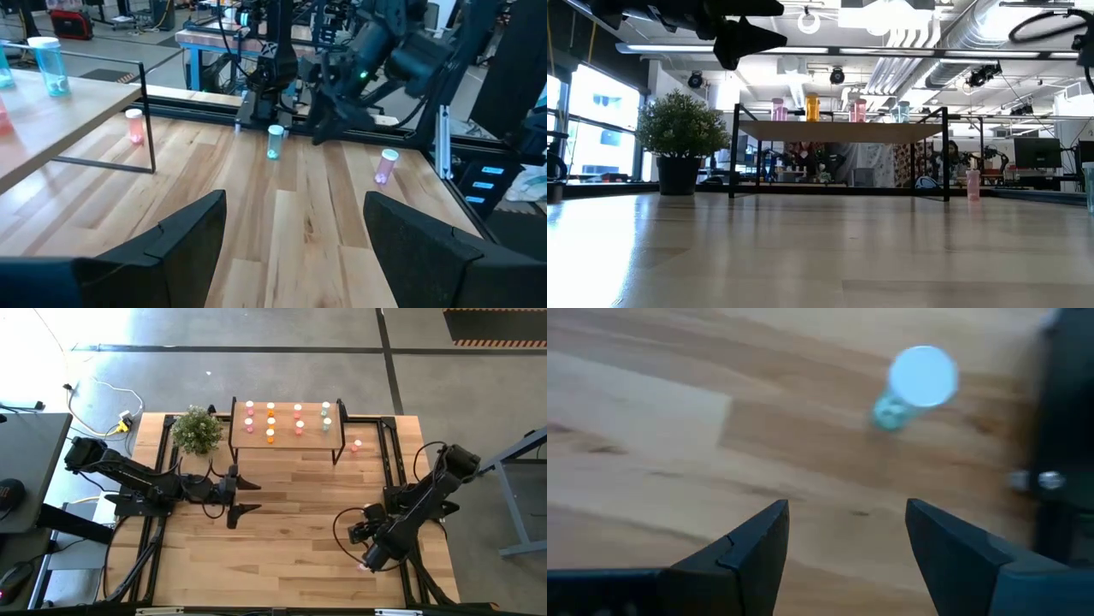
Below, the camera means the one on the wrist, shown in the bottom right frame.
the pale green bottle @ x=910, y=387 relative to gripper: right by 1.0in / up by 1.8in / forward by 0.9in
